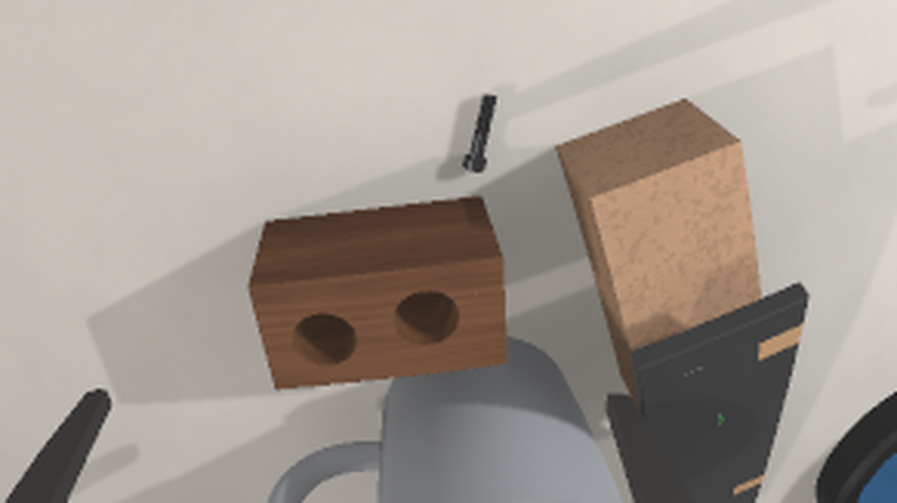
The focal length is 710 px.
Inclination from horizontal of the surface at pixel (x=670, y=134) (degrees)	90 deg
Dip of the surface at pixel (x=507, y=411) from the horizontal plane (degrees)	87 deg
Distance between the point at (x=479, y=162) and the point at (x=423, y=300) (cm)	4 centimeters
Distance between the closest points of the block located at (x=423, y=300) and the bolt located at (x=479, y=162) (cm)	1 centimeter
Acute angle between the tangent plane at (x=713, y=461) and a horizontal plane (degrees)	18 deg
